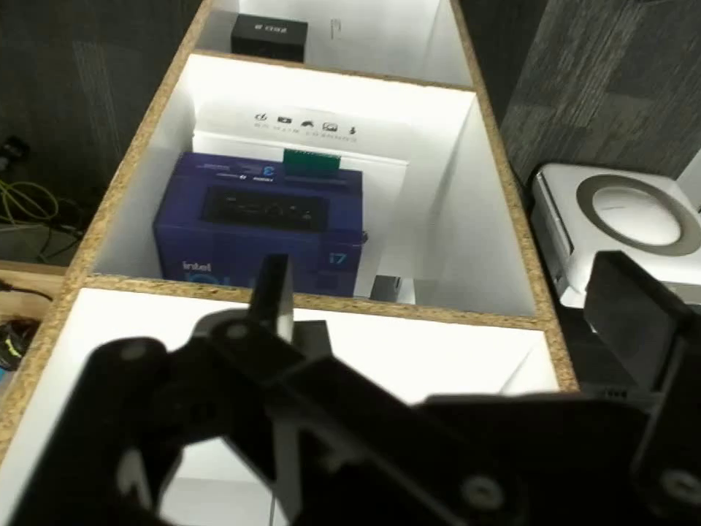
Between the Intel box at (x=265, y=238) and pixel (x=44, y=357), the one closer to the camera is pixel (x=44, y=357).
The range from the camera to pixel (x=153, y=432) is 0.094m.
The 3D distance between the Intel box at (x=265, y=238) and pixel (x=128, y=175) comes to 0.126m.
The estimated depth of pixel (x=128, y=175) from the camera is 0.449m.
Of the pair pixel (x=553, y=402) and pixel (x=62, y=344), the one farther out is pixel (x=62, y=344).
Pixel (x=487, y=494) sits 0.067m from the camera.
